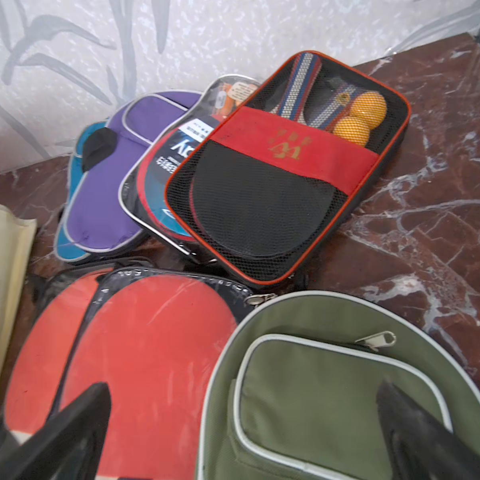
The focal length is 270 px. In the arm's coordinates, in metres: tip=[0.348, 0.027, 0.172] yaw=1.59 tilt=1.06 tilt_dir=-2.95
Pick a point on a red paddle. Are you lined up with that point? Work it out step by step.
Red paddle: pixel (154, 339)
Where the gripper would land, going straight down: (290, 410)
Offset right in the picture: about -0.119 m
Offset up in the picture: about 0.053 m
Picture right, in the arm's axes = (cos(yaw), sin(yaw)) = (cos(1.59), sin(1.59)) = (-0.019, 1.000)
Picture up, in the arm's axes = (-sin(yaw), cos(yaw)) = (-1.000, -0.019)
Move = offset right * picture right + offset up * picture up = -0.119 * (-0.019, 1.000) + 0.053 * (-1.000, -0.019) = (-0.051, -0.120) m
Goal = tip + move = (0.348, 0.027) + (-0.051, -0.120) = (0.297, -0.093) m
Length of the move = sqrt((-0.051)^2 + (-0.120)^2) = 0.130 m
Lined up (within 0.02 m)? 0.130 >= 0.02, so no
